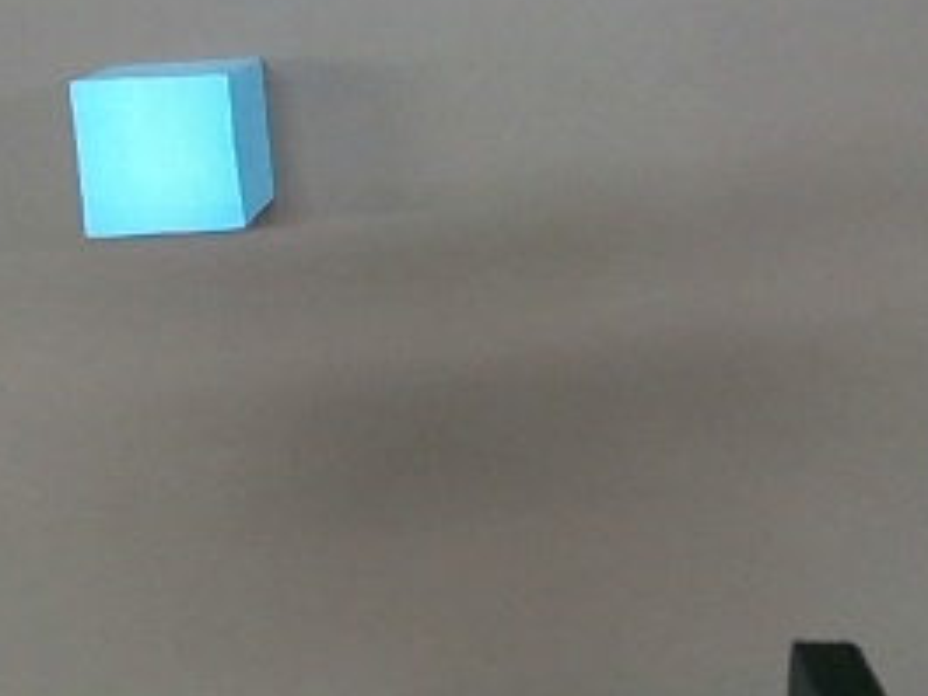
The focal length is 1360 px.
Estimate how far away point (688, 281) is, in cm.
56.4
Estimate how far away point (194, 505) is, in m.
0.590
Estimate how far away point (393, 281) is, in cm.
56.9
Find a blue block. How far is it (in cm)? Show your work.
Location: (169, 138)
Opposite edges: (168, 63), (176, 234)
Span in pixels = √((176 - 168)² + (234 - 63)²) = 171 px
Actual span ≈ 6.4 cm
Depth = focal length × actual span / span in pixels = 1360 × 6.4 / 171 = 50.9 cm
